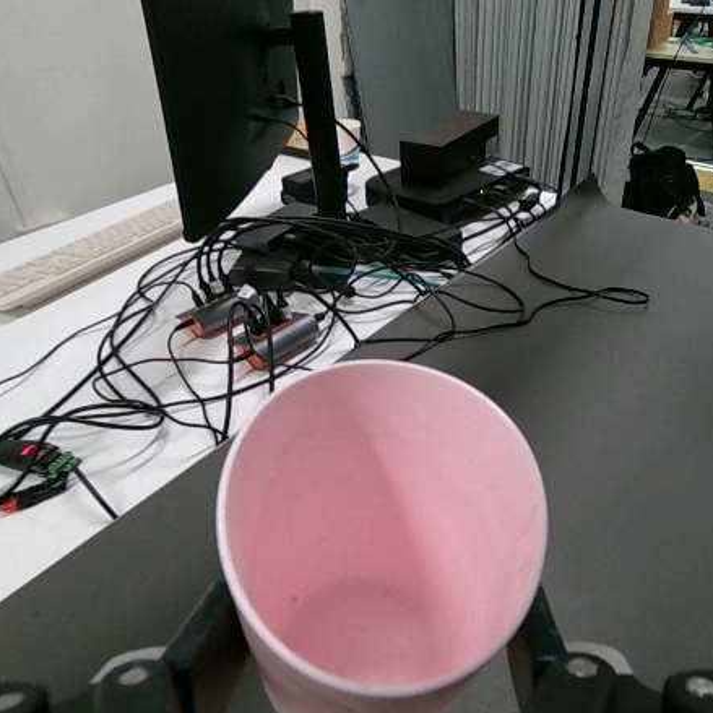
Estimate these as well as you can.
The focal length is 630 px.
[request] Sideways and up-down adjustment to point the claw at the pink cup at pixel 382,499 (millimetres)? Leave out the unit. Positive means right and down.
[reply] 0, -32
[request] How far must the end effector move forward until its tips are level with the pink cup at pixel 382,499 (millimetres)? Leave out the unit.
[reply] 16
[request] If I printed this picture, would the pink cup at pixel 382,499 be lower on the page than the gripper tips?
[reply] no
